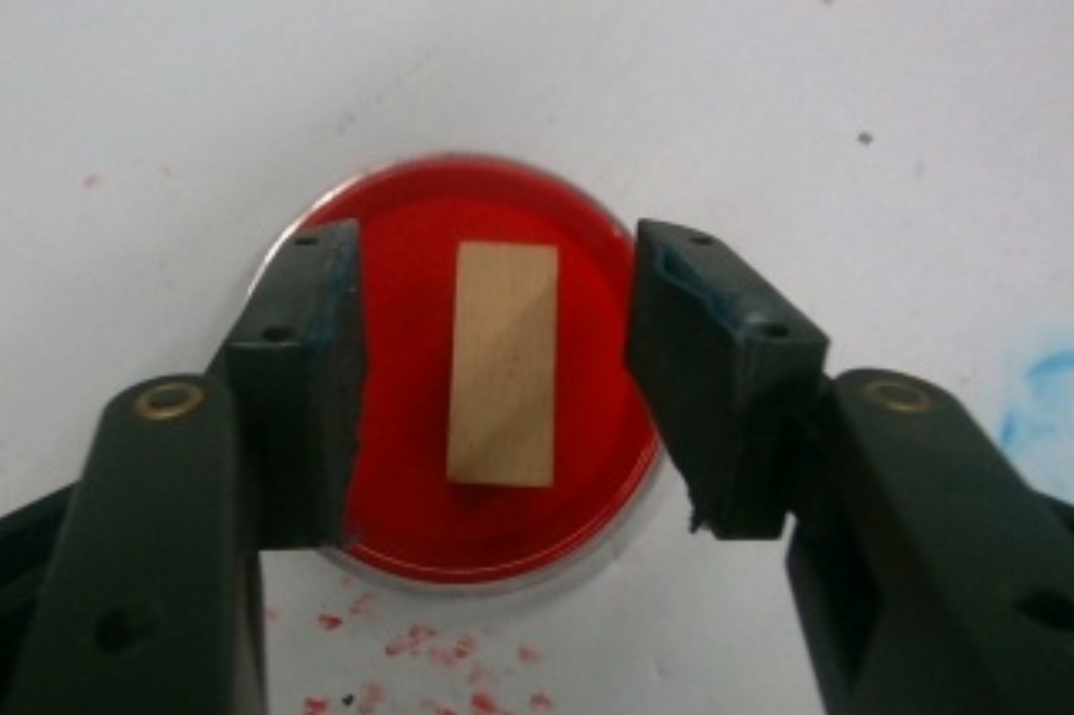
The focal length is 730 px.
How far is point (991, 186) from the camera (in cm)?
15.3
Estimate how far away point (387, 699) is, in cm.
13.1
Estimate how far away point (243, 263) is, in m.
0.15
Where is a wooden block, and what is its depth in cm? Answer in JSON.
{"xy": [505, 273], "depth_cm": 10.7}
